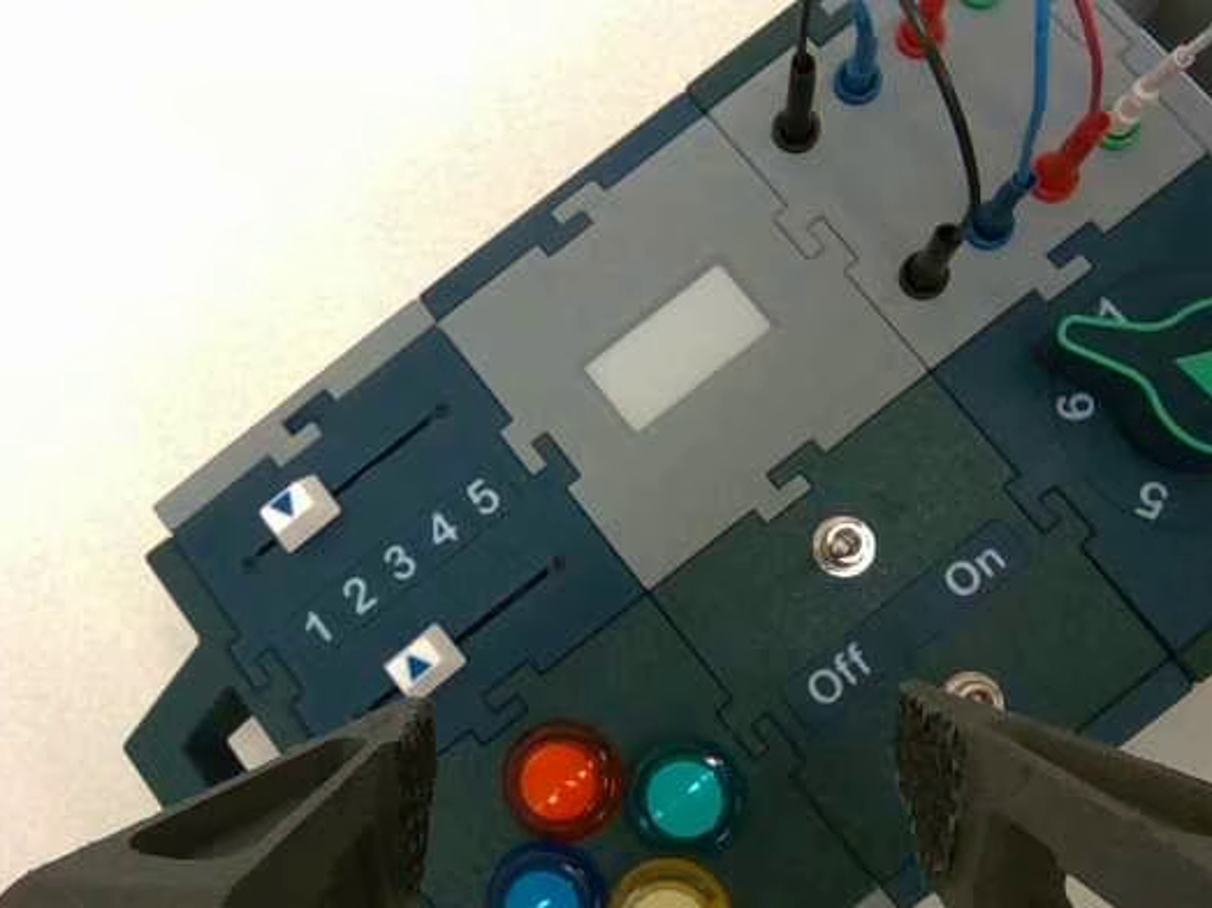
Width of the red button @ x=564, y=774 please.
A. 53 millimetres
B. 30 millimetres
B.
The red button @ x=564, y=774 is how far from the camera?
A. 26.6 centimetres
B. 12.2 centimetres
A.
